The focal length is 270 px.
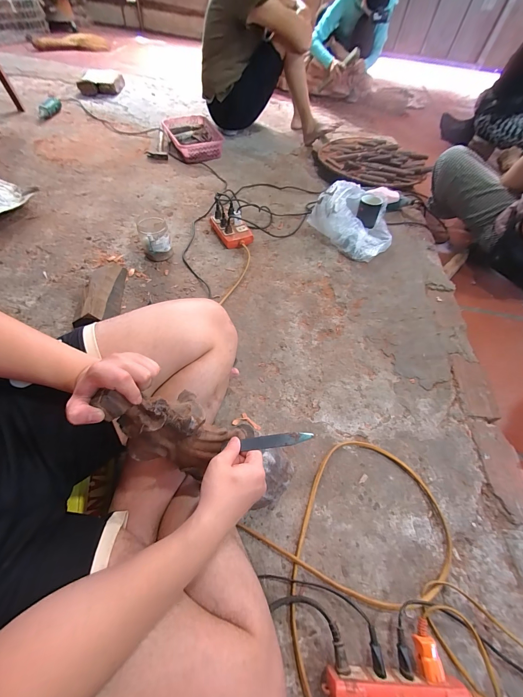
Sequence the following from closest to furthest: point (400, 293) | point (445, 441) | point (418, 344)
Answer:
point (445, 441), point (418, 344), point (400, 293)

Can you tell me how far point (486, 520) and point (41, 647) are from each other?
2.329 feet

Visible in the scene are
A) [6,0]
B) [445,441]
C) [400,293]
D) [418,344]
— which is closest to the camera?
[445,441]

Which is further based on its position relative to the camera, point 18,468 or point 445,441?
point 445,441

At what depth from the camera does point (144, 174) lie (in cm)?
116.5

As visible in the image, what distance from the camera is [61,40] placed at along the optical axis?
1.658 meters

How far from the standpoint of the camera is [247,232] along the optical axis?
95.2 centimetres

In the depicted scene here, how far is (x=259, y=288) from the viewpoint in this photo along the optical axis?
0.864m

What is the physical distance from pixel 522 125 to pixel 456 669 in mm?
1918

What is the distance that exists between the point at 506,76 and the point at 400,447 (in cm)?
176.1

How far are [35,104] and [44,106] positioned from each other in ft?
0.239

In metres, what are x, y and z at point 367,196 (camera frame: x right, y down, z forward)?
(0.390, -0.558, 1.000)

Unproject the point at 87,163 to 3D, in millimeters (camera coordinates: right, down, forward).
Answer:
(-730, -777, 1146)

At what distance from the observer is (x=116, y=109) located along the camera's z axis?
4.599ft

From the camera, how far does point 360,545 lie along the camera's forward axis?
0.511 m

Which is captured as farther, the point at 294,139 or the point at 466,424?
the point at 294,139

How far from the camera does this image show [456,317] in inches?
31.58

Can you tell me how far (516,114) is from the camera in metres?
1.243

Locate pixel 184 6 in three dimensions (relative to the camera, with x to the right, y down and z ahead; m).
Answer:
(-0.521, -2.301, 1.833)

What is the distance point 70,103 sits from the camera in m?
1.347

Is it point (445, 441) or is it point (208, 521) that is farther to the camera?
point (445, 441)

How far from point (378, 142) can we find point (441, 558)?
5.122 ft

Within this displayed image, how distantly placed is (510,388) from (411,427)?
0.400 metres
